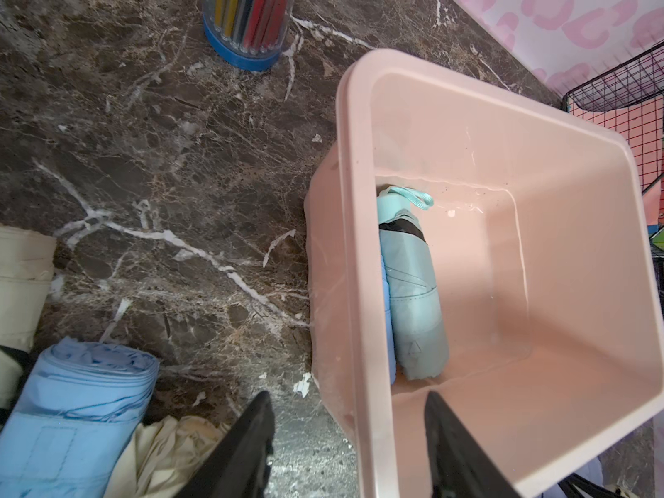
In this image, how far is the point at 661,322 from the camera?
21.4cm

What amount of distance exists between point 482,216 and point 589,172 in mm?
111

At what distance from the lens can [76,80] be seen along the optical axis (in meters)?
0.210

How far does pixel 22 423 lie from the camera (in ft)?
0.481

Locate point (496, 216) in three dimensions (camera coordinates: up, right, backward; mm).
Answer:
(38, 204, -334)

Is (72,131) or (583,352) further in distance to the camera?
(583,352)

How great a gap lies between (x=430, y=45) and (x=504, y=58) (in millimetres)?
157

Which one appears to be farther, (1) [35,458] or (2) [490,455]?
(2) [490,455]

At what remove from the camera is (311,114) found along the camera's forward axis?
0.914 ft

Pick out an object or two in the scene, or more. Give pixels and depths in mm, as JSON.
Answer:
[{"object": "storage box", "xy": [563, 216], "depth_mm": 271}]

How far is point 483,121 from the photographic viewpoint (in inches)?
7.20

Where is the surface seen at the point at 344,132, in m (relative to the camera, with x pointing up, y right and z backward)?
(0.049, 0.006, -0.123)

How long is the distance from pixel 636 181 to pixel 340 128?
0.275m

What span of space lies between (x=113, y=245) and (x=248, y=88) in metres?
0.163

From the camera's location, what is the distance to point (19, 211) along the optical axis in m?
0.191

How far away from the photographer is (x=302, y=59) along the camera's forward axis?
11.08 inches

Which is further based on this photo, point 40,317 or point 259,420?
point 40,317

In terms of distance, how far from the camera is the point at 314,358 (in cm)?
23.6
